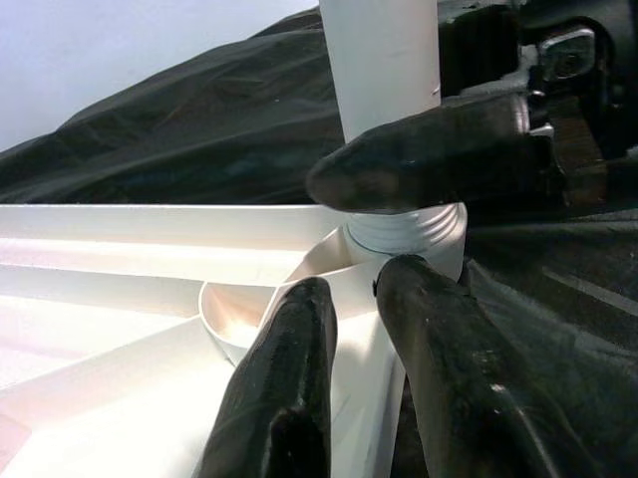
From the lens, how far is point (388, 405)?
122mm

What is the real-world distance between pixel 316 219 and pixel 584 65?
115 mm

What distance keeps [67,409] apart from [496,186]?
0.583ft

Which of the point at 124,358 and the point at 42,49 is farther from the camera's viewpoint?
the point at 42,49

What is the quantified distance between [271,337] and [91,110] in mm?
416

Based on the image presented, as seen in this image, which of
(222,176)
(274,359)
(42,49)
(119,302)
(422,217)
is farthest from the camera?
(42,49)

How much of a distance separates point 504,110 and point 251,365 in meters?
0.08

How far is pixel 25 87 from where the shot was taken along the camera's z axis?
45.4 centimetres

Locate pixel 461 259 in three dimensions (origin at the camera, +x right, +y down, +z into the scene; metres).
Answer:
(0.054, 0.008, 0.158)

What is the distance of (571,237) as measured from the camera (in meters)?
0.17

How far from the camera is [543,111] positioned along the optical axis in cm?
9.7

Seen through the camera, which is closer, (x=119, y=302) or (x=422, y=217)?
(x=422, y=217)

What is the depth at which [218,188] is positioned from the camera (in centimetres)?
26.8

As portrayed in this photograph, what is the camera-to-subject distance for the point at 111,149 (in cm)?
32.3

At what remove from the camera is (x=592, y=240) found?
16.6 centimetres

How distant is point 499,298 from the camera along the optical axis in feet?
0.52

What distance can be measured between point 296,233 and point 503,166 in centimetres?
11.7

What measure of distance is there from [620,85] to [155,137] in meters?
0.31

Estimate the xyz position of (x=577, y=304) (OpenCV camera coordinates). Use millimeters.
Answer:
(94, 24, 148)

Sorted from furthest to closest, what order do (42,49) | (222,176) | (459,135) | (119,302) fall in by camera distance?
1. (42,49)
2. (222,176)
3. (119,302)
4. (459,135)

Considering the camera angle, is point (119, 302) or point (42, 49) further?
point (42, 49)

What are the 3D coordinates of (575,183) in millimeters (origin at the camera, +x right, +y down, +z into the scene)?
(59, -13, 94)

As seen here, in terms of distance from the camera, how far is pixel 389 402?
0.12 meters
